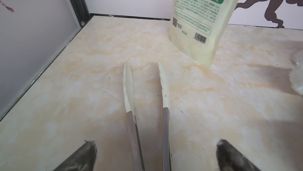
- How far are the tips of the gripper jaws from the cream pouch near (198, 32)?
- Around 8.2 in to the cream pouch near (198, 32).
